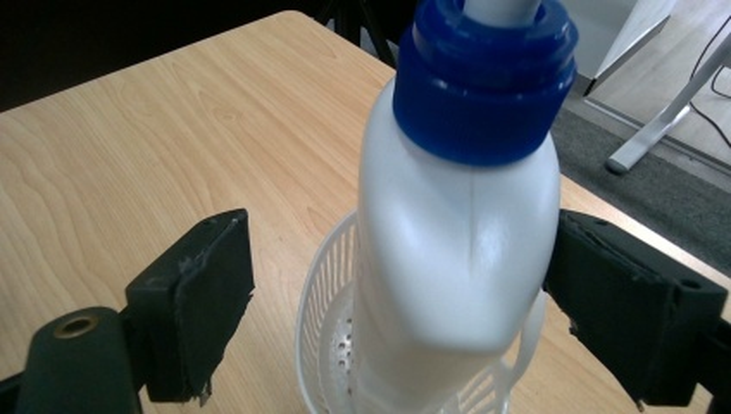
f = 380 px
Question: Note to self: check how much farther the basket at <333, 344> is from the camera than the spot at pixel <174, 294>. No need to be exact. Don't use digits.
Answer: twenty centimetres

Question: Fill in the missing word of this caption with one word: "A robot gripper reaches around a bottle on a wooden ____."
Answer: table

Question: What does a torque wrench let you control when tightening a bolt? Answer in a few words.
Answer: How much torque is applied

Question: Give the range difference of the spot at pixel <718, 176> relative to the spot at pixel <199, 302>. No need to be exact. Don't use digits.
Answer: one hundred nine centimetres

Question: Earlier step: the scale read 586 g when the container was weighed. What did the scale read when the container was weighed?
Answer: 586 g

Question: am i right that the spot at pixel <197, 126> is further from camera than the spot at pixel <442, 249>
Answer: yes

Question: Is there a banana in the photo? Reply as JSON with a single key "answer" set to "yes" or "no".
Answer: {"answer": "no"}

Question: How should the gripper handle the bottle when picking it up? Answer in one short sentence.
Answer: Close gently on both sides of its body and lift it straight up so it clears the basket.

